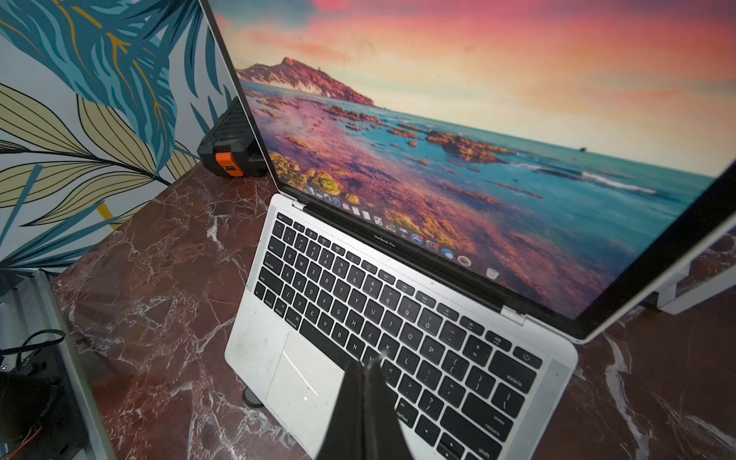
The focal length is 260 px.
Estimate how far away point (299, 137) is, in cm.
21.7
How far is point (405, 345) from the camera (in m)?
0.222
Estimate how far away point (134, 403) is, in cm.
33.5
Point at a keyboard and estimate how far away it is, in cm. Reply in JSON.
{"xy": [458, 374], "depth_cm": 20.0}
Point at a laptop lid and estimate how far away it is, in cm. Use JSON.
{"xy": [504, 139], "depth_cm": 12.3}
